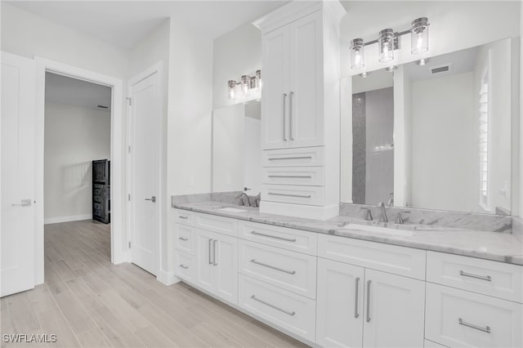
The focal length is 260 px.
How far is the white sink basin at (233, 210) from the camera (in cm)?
244.7
